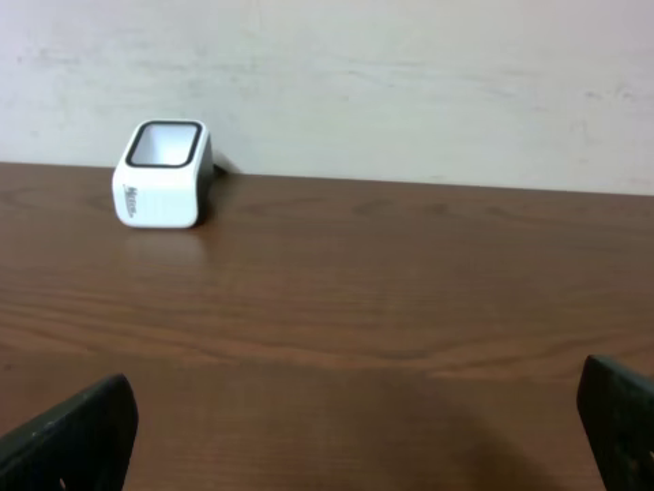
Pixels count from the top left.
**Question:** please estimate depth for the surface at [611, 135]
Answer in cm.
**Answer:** It's about 53.4 centimetres away.

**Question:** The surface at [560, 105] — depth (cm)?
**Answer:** Maybe 52.1 centimetres.

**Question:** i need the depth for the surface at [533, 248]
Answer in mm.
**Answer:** About 460 millimetres from the camera.

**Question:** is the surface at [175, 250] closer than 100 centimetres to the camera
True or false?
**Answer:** True.

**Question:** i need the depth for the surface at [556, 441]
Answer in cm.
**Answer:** Approximately 26.9 centimetres.

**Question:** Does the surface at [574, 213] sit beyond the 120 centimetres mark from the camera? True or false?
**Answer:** False.

